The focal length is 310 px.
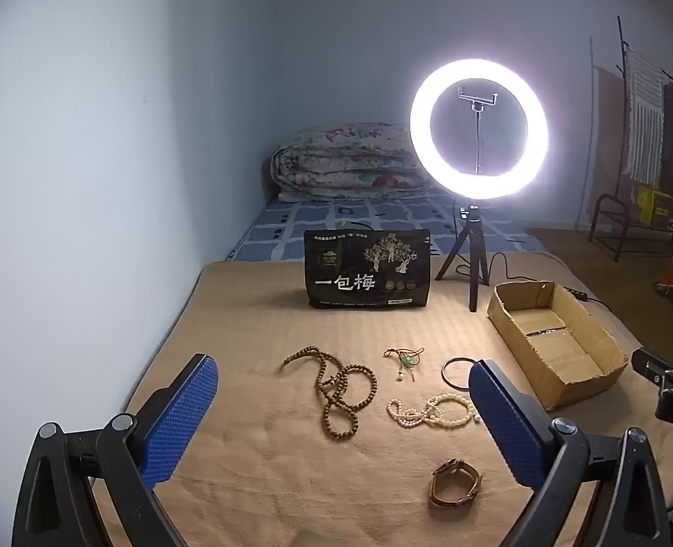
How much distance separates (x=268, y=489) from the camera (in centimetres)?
27.8

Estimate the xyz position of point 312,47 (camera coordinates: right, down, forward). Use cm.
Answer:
(-13.4, -120.6, 129.8)

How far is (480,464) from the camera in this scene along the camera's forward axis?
284 mm

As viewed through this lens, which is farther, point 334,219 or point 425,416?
point 334,219

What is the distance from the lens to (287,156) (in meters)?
1.19

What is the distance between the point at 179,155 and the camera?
57.2 centimetres

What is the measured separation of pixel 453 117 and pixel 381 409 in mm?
490

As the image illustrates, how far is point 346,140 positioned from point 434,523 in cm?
125.2

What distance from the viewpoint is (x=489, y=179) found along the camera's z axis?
1.622 feet

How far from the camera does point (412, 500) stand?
0.26m

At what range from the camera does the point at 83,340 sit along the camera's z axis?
306mm

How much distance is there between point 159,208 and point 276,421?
1.452 ft

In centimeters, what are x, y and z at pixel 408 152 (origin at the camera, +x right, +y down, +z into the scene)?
(30.7, -51.5, 119.7)

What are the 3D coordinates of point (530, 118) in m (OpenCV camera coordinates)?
(0.347, -0.278, 0.413)

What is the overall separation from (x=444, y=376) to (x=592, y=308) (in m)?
0.45

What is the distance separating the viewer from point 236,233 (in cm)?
95.2

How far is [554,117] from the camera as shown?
4.742ft

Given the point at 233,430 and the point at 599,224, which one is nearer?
the point at 233,430

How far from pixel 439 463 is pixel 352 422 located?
12.6cm

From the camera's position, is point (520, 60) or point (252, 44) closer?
point (252, 44)

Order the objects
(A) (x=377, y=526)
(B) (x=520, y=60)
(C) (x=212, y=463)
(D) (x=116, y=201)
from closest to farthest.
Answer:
(A) (x=377, y=526) < (C) (x=212, y=463) < (D) (x=116, y=201) < (B) (x=520, y=60)

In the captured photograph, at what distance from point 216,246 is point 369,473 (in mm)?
695

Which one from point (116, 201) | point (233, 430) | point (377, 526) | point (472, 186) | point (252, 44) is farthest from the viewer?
point (252, 44)
